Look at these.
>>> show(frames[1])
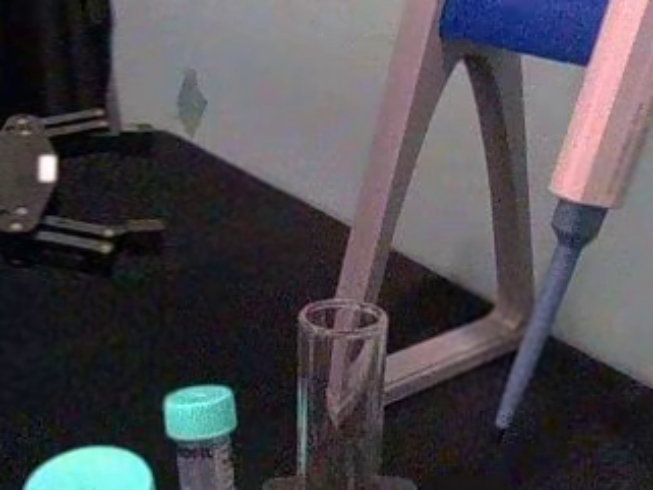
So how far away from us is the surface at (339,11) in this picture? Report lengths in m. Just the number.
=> 0.633
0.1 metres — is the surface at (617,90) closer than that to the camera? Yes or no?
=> No
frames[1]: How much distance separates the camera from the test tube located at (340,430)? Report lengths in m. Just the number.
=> 0.138
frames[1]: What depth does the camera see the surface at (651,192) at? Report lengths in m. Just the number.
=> 0.446
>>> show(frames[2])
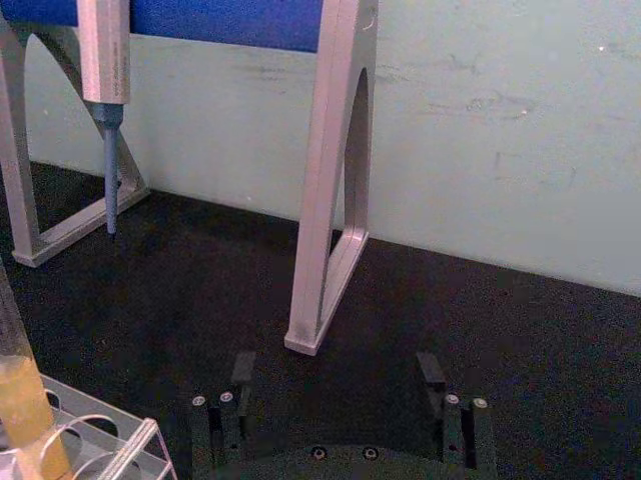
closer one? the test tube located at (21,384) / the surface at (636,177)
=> test tube located at (21,384)
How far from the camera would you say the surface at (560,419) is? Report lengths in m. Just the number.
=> 0.261
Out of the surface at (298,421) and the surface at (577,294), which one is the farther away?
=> surface at (577,294)
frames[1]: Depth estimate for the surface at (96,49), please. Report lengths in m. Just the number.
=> 1.005
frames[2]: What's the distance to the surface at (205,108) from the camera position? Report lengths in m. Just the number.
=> 0.423
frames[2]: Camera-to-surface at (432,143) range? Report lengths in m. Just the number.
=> 0.363
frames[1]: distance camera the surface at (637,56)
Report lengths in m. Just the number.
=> 0.269
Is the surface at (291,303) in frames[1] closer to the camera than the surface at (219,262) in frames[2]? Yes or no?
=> No
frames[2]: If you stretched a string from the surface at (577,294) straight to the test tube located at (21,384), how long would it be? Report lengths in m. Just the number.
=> 0.417
